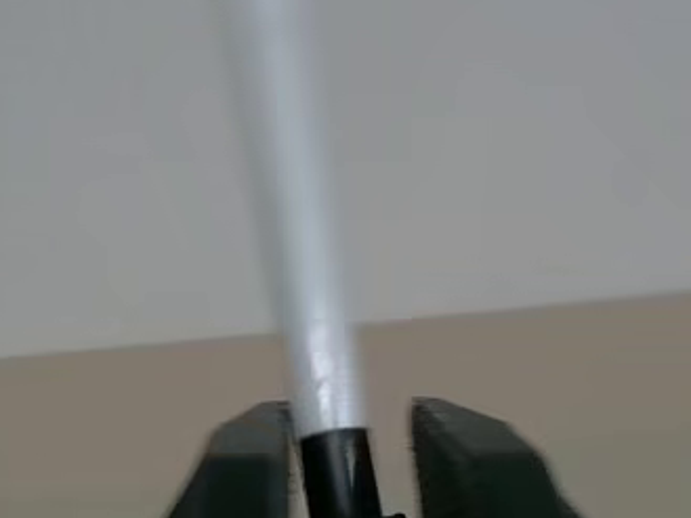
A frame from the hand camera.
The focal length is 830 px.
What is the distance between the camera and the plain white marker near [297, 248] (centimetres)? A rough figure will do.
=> 10 cm
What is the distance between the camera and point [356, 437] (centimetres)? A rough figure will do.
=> 9 cm
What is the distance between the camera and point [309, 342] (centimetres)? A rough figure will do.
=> 9 cm
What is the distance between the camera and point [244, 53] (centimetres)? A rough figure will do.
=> 10 cm
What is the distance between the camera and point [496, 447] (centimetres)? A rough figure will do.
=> 8 cm
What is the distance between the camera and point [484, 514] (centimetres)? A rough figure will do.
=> 7 cm
